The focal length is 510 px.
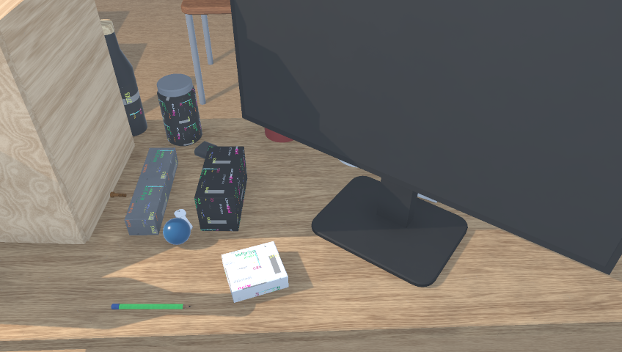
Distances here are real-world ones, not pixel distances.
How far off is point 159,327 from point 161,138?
449mm

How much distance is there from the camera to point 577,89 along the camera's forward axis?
1.789ft

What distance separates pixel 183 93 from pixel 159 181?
0.575 feet

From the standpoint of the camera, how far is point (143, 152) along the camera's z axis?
100.3 cm

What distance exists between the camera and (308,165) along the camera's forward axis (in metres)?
0.972

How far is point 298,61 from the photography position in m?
0.759

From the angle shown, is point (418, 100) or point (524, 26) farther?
point (418, 100)

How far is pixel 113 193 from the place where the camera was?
2.954 feet

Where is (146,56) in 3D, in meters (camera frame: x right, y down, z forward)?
(-0.874, -0.633, 2.712)

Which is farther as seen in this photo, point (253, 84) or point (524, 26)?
point (253, 84)

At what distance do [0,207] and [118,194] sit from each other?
18.3 centimetres

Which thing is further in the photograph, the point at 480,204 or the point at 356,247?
the point at 356,247

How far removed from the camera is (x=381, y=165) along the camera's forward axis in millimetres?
776

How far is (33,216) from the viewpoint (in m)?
0.783

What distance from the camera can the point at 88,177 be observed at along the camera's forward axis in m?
0.820

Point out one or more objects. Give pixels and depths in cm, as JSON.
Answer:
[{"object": "jar", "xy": [179, 109], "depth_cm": 95.5}, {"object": "monitor", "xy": [447, 119], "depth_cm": 66.1}, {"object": "ball", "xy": [177, 231], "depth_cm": 79.3}, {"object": "box", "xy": [254, 271], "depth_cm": 74.5}]

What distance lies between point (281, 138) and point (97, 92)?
0.348m

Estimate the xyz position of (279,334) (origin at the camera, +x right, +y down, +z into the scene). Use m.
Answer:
(-0.043, 0.219, 0.705)
